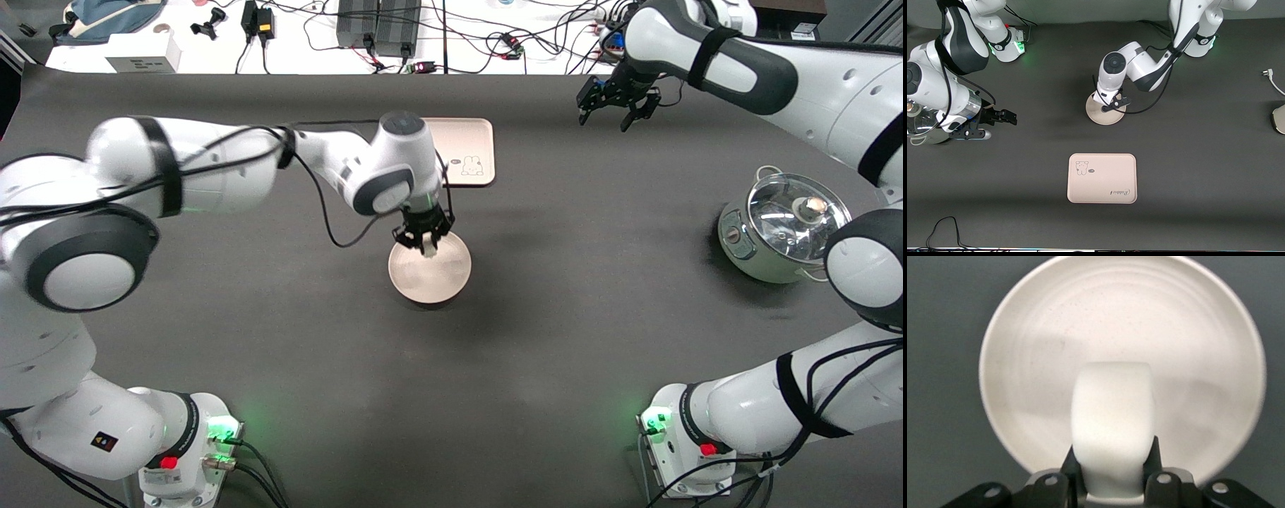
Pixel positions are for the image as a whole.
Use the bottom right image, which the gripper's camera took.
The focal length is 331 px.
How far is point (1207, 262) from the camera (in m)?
0.234
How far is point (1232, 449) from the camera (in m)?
0.247
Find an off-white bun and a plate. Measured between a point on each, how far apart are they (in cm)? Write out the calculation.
Off-white bun: pixel (1112, 422), depth ~ 12.9 cm
Plate: pixel (1203, 332), depth ~ 24.3 cm
Difference in the image plane ~ 7.0 cm
Depth difference = 24.3 - 12.9 = 11.4 cm
Distance = sqrt(difference in the image plane**2 + depth difference**2) = sqrt(7.0**2 + 11.4**2) = 13.4 cm
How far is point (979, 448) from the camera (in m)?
0.282
